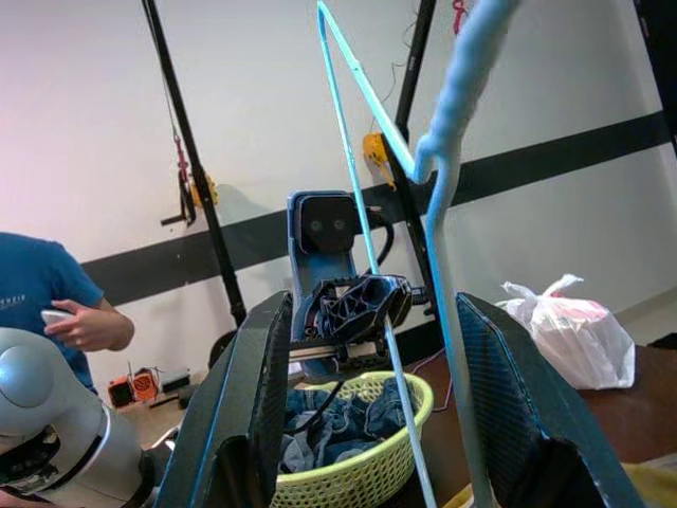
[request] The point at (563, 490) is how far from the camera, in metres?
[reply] 0.066 m
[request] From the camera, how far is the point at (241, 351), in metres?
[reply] 0.081 m
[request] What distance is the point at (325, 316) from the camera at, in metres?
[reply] 0.220 m
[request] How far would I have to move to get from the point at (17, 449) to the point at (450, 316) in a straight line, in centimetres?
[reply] 27.0 cm
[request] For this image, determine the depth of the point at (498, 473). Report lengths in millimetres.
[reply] 78 mm
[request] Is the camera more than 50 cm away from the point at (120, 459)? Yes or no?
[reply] no
